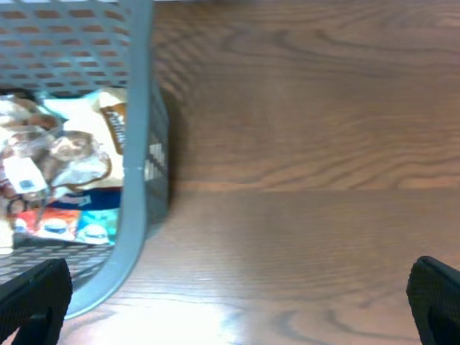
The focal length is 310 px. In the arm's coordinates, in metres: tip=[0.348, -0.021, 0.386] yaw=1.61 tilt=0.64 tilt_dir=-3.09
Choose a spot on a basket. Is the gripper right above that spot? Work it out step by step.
Basket: at (64, 47)
Going straight down, the gripper lands at: (244, 247)
Error right in the picture ≈ -0.220 m
Error up in the picture ≈ 0.239 m
Picture right, in the arm's axes = (cos(yaw), sin(yaw)) = (cos(1.61), sin(1.61)) = (-0.039, 0.999)
Picture up, in the arm's axes = (-sin(yaw), cos(yaw)) = (-0.999, -0.039)
Move = error right × picture right + error up × picture up = -0.220 × (-0.039, 0.999) + 0.239 × (-0.999, -0.039) = (-0.230, -0.229) m
Goal = tip + move = (0.348, -0.021) + (-0.230, -0.229) = (0.118, -0.250) m
Length of the move = √((-0.230)² + (-0.229)²) = 0.325 m
Lined up (within 0.02 m)? 0.325 ≥ 0.02, so no
